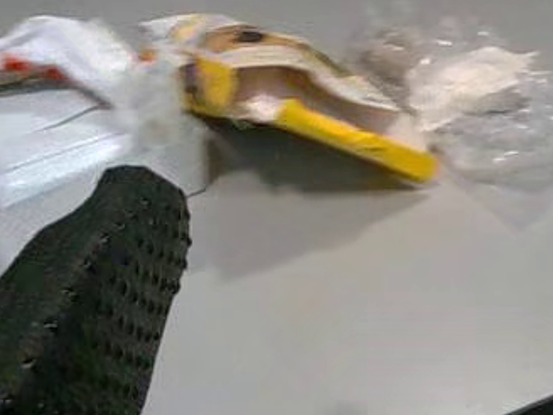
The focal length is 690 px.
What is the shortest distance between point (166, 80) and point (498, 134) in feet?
0.561

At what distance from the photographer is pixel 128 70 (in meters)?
0.340

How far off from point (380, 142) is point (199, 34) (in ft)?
0.508

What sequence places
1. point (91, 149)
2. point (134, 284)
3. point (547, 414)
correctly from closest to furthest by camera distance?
point (134, 284), point (547, 414), point (91, 149)

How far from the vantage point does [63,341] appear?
0.069m

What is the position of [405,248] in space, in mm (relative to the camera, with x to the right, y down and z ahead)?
(57, 18, 297)

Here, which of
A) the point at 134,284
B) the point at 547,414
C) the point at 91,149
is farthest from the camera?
the point at 91,149

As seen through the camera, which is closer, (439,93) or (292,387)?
(292,387)

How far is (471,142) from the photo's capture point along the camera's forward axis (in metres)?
0.346

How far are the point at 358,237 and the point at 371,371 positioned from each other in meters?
0.078

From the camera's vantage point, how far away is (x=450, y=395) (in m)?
0.232

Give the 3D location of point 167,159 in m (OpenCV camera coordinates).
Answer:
(-0.051, -0.023, 0.331)

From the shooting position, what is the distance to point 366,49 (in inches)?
16.22

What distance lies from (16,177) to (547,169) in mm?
251

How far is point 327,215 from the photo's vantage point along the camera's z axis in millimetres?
321

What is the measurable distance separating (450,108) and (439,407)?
18.8cm

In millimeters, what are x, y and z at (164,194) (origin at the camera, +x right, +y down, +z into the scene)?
(-15, -2, 95)

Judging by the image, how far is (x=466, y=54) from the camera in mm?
388

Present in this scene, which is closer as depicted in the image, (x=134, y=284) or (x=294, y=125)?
(x=134, y=284)

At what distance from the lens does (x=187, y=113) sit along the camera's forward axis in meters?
0.331

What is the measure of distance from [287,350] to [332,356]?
0.017 m

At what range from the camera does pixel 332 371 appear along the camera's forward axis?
242mm
